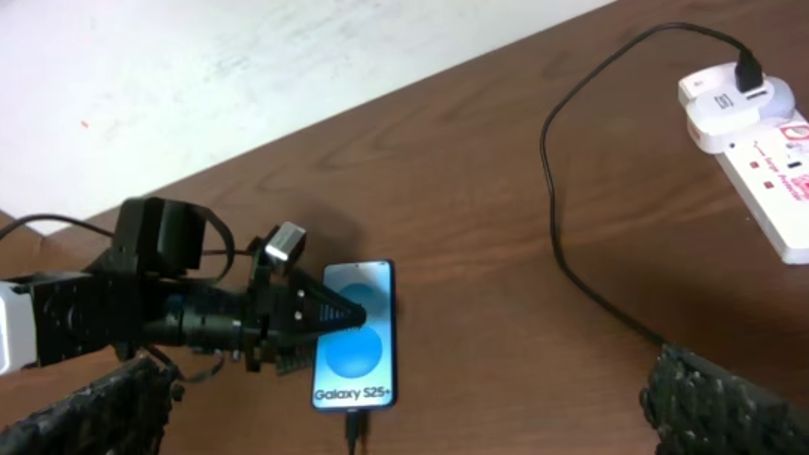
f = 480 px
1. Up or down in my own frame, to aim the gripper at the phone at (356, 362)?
down
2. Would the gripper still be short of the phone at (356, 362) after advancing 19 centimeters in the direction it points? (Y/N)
Y
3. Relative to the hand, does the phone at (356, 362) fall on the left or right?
left
